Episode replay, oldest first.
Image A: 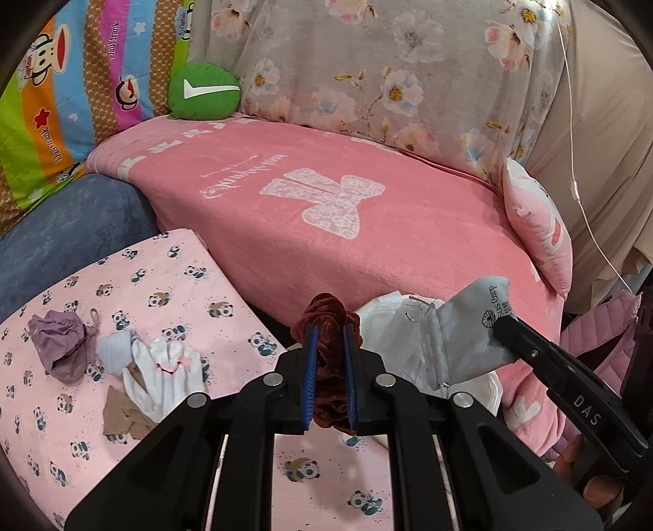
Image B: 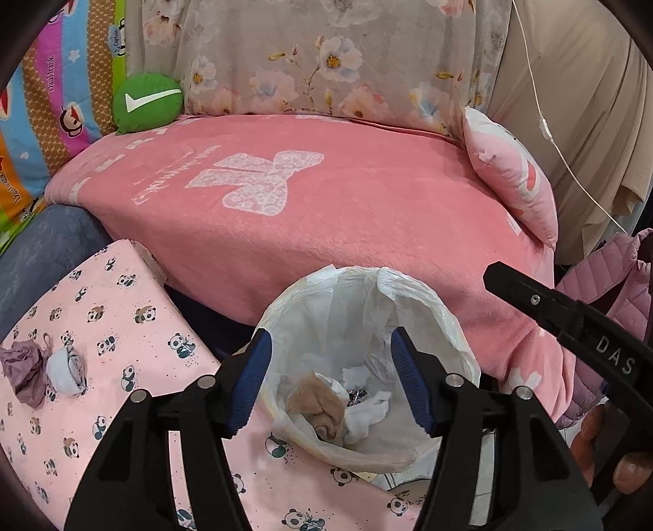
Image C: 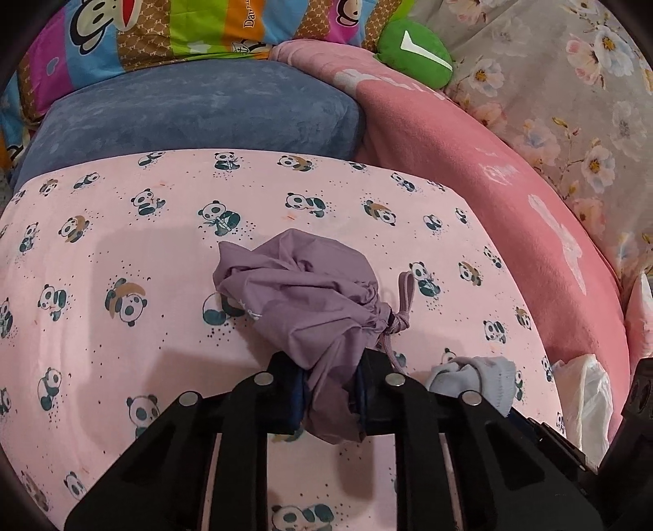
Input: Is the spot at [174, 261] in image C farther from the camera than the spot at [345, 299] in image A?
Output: no
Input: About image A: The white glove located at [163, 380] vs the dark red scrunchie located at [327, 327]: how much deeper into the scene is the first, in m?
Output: 0.07
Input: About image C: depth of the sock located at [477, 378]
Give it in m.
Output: 0.11
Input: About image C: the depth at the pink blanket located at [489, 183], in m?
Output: 0.34
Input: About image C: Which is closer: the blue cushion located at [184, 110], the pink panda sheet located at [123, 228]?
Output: pink panda sheet
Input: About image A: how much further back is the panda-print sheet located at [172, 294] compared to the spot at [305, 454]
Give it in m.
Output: 0.10
